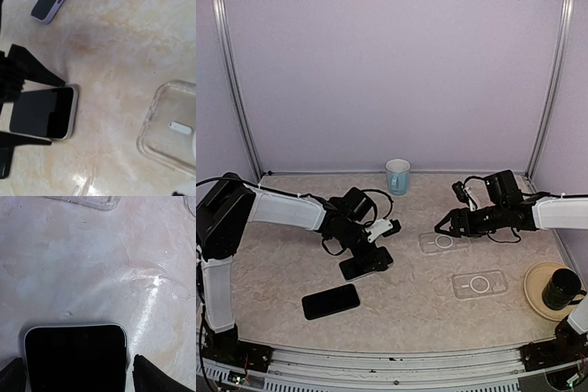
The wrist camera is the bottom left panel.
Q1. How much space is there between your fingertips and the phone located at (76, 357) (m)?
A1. 0.008 m

